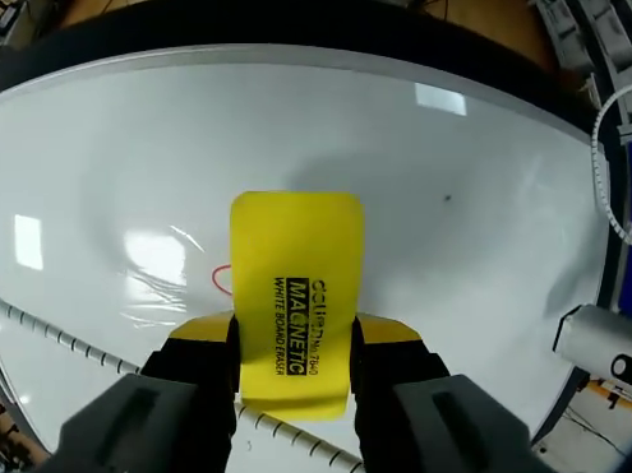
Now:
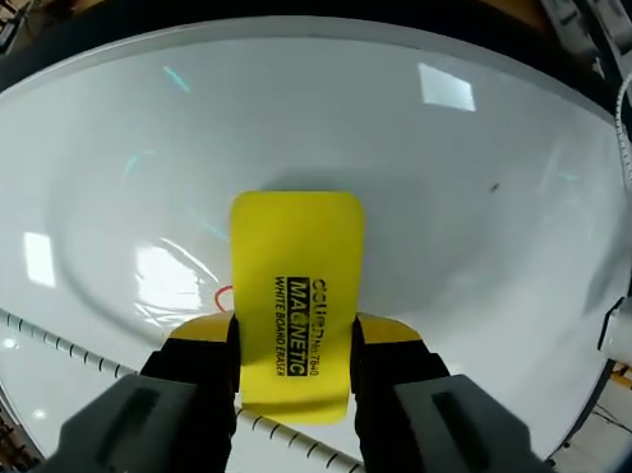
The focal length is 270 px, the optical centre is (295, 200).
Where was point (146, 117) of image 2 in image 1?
[159, 126]
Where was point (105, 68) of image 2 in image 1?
[121, 77]
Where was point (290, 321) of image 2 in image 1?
moved
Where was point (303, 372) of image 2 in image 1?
moved
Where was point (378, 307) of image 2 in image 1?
hidden
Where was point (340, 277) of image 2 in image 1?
moved
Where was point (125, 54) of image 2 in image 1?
[140, 67]
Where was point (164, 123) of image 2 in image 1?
[175, 132]
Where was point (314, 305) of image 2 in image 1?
moved
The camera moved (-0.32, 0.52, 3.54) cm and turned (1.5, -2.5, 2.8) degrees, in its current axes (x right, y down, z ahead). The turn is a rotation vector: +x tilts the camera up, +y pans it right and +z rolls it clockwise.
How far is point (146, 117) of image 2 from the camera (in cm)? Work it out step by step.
Same point in image 1: (159, 126)
Lens distortion: too large to triangulate
Depth by eye: about 12.5 cm
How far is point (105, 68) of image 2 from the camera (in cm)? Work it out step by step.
Same point in image 1: (121, 77)
Lens distortion: too large to triangulate
Depth by eye: about 12.6 cm
